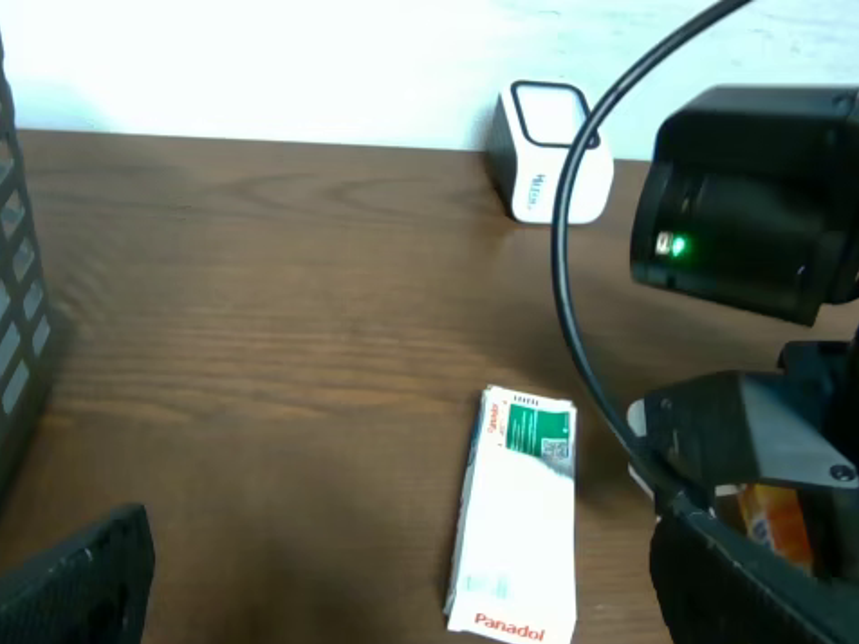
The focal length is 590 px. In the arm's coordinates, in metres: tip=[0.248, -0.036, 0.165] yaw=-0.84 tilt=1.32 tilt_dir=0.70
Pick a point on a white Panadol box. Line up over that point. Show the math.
White Panadol box: at (513, 574)
Going straight down, the gripper lands: below the image
Gap right in the image ≈ 0.069 m
Gap up in the image ≈ 0.074 m
Image right, in the arm's axes = (cos(yaw), sin(yaw)) = (cos(-0.84), sin(-0.84)) = (0.667, -0.745)
Image up, in the arm's axes = (-sin(yaw), cos(yaw)) = (0.745, 0.667)
Move = gap right × image right + gap up × image up = 0.069 × (0.667, -0.745) + 0.074 × (0.745, 0.667) = (0.101, -0.002) m
Goal = tip + move = (0.248, -0.036) + (0.101, -0.002) = (0.349, -0.038) m
Distance to move = √(0.101² + (-0.002)²) = 0.101 m
Lined up before moving (within 0.02 m)? 0.101 ≥ 0.02, so no
